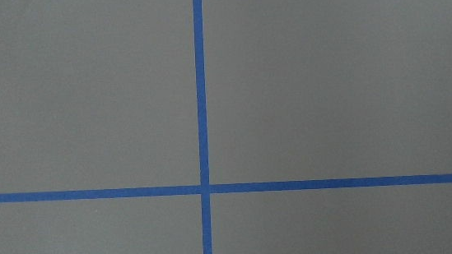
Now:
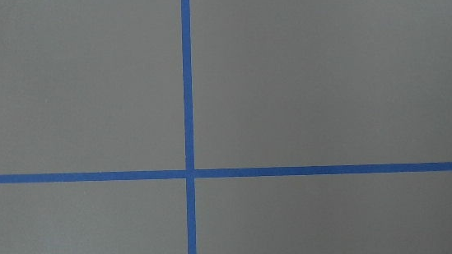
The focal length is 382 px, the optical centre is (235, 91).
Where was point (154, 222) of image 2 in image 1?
[168, 240]
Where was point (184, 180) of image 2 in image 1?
[199, 196]
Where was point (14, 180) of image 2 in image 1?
[22, 198]
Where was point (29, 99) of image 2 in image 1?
[37, 115]
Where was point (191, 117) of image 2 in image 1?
[205, 131]
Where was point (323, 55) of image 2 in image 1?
[340, 64]
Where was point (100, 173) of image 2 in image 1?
[111, 189]
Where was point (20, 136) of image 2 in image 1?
[29, 152]
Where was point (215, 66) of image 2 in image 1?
[229, 78]
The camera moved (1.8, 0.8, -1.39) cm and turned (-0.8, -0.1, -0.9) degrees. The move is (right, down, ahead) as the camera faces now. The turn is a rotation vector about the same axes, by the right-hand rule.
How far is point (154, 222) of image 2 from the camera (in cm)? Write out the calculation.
Same point in image 1: (168, 240)
Lens distortion: small
Without the rotation = (168, 240) rotated by (0.8, 0.1, 0.9) degrees = (167, 233)
Parallax in x = 167 - 154 = 13 px
Pixels from centre = 167 - 235 = -68 px
Depth = (focal length * move right - pixels from centre * move ahead) / parallax = (382 * 1.8 - (-68) * (-1.39)) / 13 = (687.6 - 94.52) / 13 = 593.08 / 13 = 45.6 cm
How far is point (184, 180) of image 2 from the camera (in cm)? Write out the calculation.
Same point in image 1: (199, 196)
Lens distortion: small
Without the rotation = (199, 196) rotated by (0.8, 0.1, 0.9) degrees = (198, 190)
Parallax in x = 198 - 184 = 14 px
Pixels from centre = 198 - 235 = -37 px
Depth = (focal length * move right - pixels from centre * move ahead) / parallax = (382 * 1.8 - (-37) * (-1.39)) / 14 = (687.6 - 51.43) / 14 = 636.17 / 14 = 45.4 cm
